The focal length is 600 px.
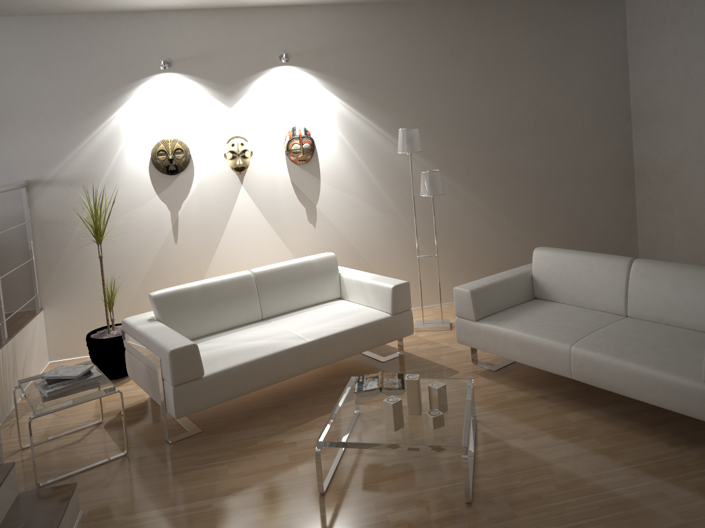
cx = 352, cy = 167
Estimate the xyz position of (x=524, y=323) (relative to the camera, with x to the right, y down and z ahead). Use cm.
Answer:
(108, 97, 376)

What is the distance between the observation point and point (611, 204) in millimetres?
5918

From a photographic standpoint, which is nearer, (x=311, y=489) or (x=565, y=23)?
(x=311, y=489)

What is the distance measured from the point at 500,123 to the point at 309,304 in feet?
8.22

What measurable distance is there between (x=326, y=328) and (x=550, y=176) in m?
2.90

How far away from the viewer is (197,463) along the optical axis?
3.18 m

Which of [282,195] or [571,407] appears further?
[282,195]

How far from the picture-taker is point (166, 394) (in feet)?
11.0

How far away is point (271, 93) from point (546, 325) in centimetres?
290

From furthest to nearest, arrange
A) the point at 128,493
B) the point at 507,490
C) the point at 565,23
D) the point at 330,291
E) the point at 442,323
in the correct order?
the point at 565,23 > the point at 442,323 > the point at 330,291 > the point at 128,493 > the point at 507,490

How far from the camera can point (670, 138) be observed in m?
5.43

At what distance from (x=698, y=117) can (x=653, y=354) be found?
2.76m

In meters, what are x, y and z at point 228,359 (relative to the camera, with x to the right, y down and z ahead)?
(-0.74, 1.14, 3.58)

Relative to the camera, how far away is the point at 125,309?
16.5ft

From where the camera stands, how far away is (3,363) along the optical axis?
4007 millimetres

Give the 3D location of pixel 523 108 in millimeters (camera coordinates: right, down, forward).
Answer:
(1613, -561, 5683)

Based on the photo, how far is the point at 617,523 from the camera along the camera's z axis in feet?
8.06

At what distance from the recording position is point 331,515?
266cm

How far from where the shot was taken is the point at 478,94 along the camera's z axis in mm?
5586

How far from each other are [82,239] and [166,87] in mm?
1423

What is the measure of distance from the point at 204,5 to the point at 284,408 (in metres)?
3.15

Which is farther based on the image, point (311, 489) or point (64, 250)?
point (64, 250)

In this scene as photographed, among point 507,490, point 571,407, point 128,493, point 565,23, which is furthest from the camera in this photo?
point 565,23
